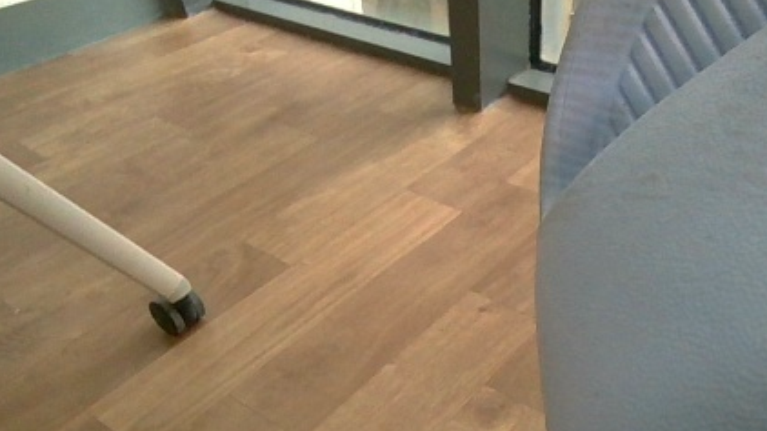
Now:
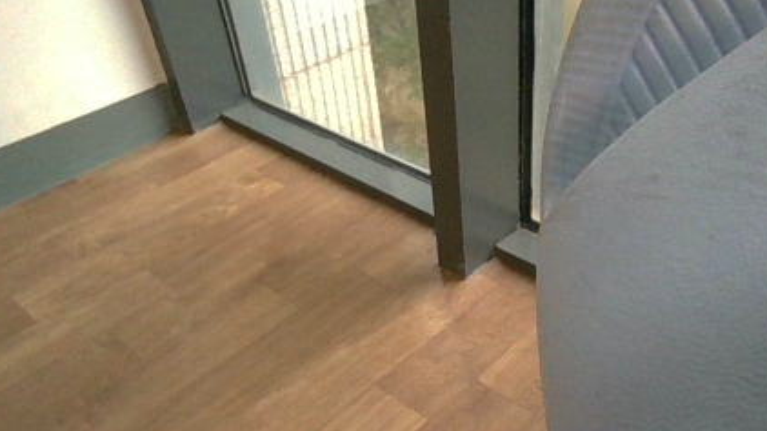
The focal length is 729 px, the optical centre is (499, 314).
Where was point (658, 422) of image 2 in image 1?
moved
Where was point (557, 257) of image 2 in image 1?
moved
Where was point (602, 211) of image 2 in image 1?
moved
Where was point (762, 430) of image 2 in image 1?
moved
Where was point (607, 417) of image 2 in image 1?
moved
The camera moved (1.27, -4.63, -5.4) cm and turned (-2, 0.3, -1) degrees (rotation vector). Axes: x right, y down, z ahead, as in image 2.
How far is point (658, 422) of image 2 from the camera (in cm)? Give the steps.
Match in image 1: it moved, so can't triangulate
Estimated depth: about 7.4 cm
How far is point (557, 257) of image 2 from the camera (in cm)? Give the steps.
Match in image 1: it moved, so can't triangulate
Estimated depth: about 9.0 cm
